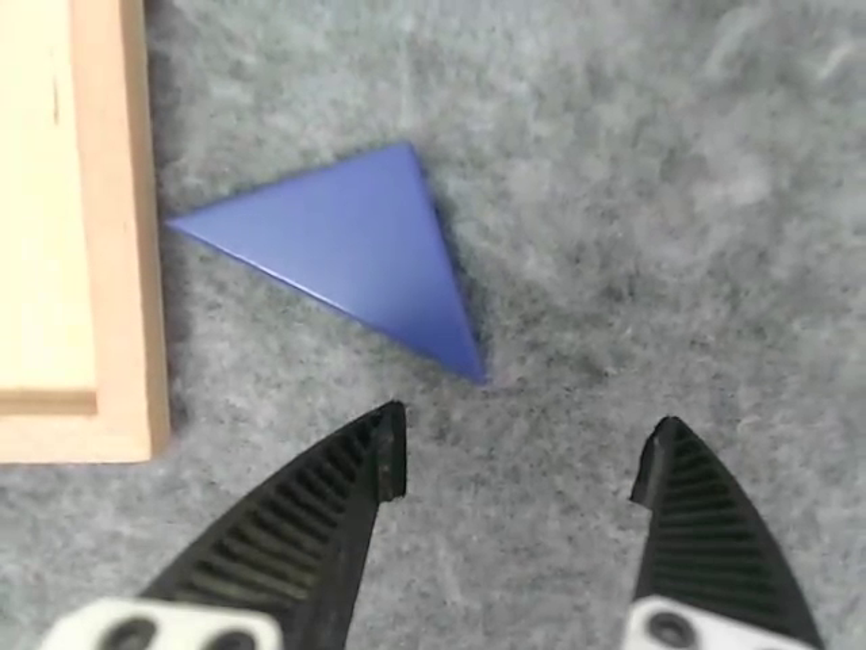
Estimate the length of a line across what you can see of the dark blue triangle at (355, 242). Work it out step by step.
Physical size ≈ 3.4 cm
Opposite edges: (325, 302), (407, 143)
Size in pixels = √((407 - 325)² + (302 - 143)²) = 179 px
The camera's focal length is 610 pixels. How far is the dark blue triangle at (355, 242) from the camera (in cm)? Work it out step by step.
Depth = focal length · physical size / size in pixels = 610 · 3.4 / 179 = 11.6 cm
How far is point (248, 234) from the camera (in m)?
0.118
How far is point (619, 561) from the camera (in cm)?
13.9
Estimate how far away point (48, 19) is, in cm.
11.2
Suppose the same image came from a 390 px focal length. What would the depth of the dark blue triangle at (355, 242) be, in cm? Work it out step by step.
Depth = focal length · physical size / size in pixels = 390 · 3.4 / 179 = 7.4 cm
